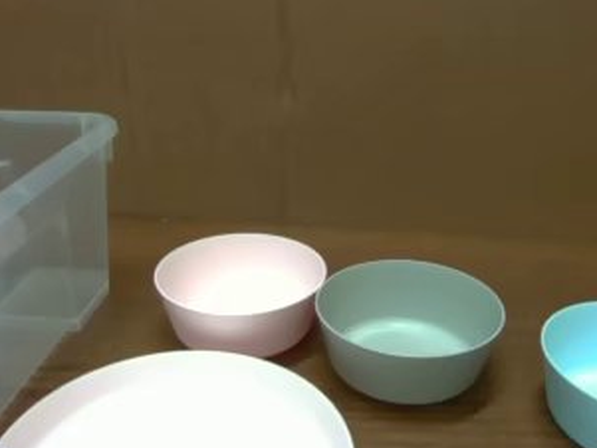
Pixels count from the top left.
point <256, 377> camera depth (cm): 39.5
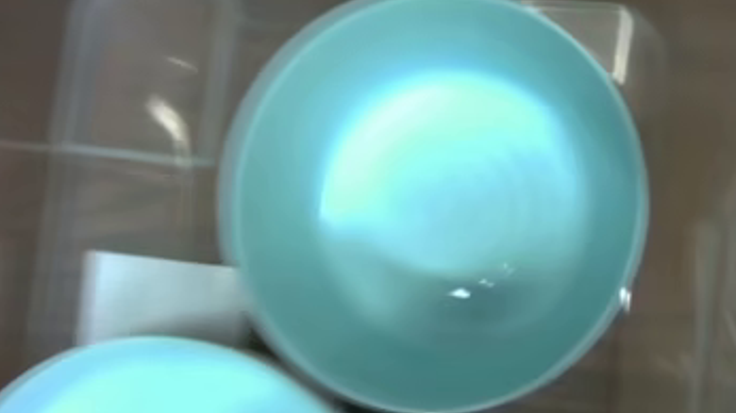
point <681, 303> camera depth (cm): 23.8
